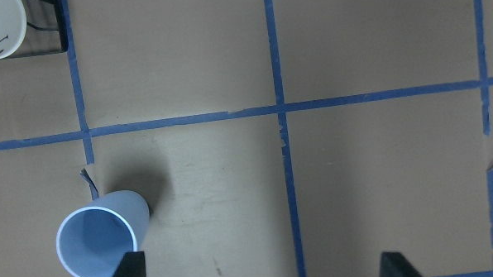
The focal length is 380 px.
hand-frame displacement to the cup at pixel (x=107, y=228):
Left: 16.4 cm; down: 10.5 cm; forward: 29.4 cm.
